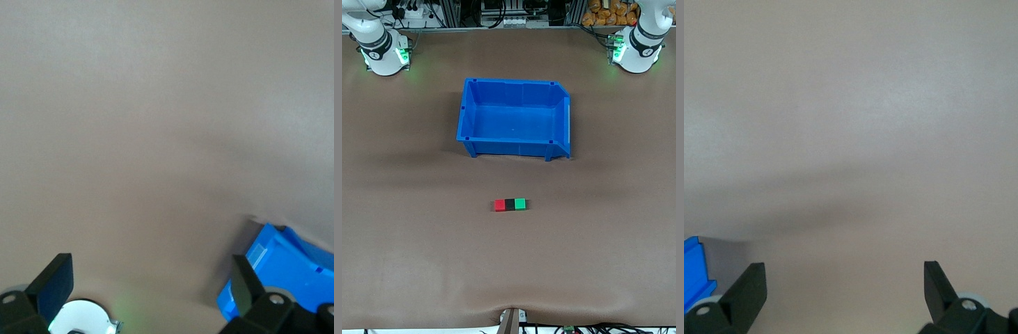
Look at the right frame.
Prompt: Looking at this photo, what's the depth of pixel (830, 53)?
[A] 0.591 m
[B] 1.211 m
Response: [A]

Prompt: what depth is pixel (706, 292) at
[A] 0.416 m
[B] 0.641 m
[C] 0.270 m
Response: [B]

Prompt: Let me know the depth of pixel (1000, 259).
[A] 3.189 m
[B] 1.080 m
[C] 0.628 m
[D] 1.856 m
Response: [C]

Prompt: Find the distance between pixel (703, 147) and the camera.
[A] 0.321 m
[B] 0.638 m
Response: [B]

Prompt: How far is pixel (952, 240) from me, looking through this camera?
[A] 0.300 m
[B] 0.630 m
Response: [B]

